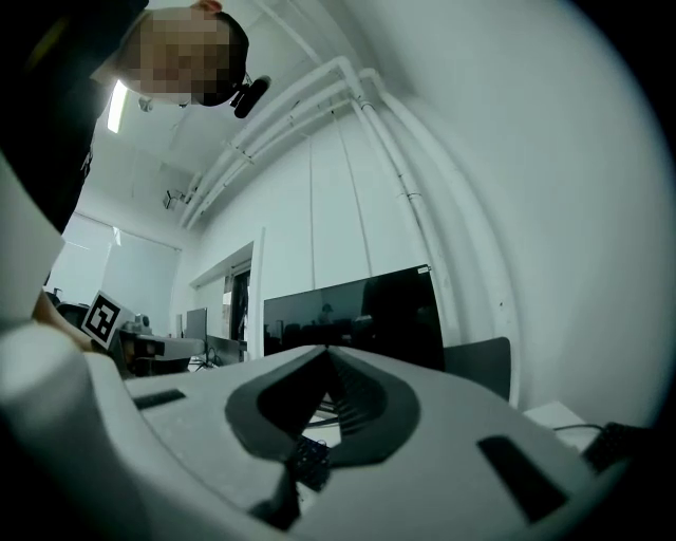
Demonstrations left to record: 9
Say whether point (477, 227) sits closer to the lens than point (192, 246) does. yes
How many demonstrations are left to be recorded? There are 9 demonstrations left to be recorded.
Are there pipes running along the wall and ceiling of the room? Yes, there are.
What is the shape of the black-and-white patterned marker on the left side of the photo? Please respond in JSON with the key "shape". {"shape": "square"}
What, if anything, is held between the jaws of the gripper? The gripper does not appear to be holding anything.
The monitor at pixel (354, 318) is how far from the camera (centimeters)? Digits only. 40.9
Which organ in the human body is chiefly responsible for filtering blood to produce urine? The kidney
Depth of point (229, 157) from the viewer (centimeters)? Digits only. 135.9
